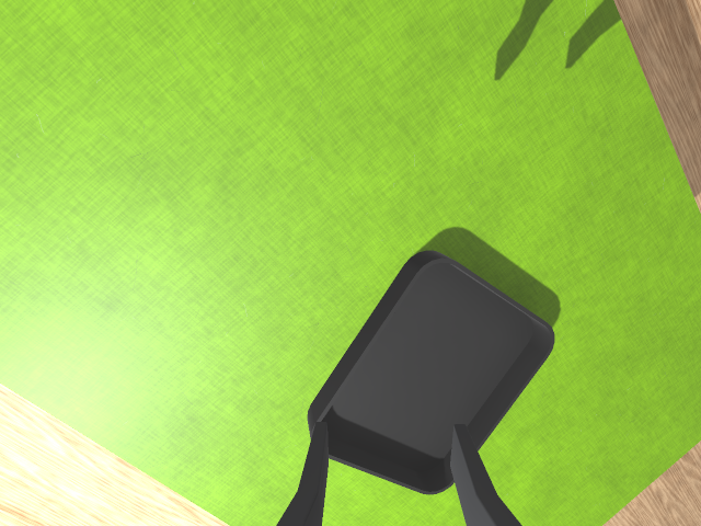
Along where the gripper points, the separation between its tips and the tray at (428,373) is 9.6 in.
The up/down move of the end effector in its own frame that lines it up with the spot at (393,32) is 7.7 in up.
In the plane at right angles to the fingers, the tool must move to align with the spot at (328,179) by 1.7 in to the left and 3.0 in up.
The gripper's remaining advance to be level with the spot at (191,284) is 7.5 in.
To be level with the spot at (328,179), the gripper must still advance 8.9 in.
